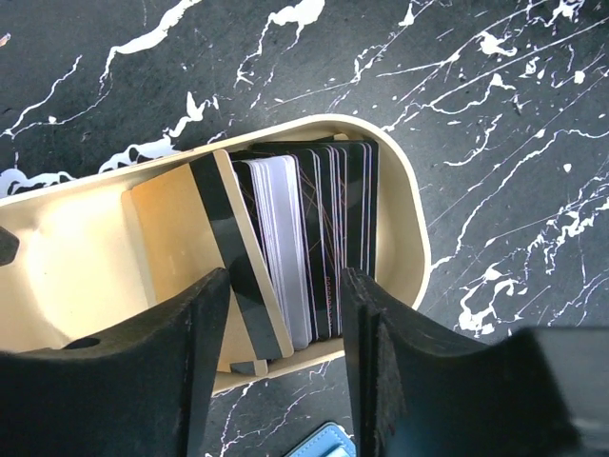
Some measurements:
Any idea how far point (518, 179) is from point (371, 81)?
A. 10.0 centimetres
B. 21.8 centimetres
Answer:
A
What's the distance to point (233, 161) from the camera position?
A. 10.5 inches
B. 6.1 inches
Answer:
B
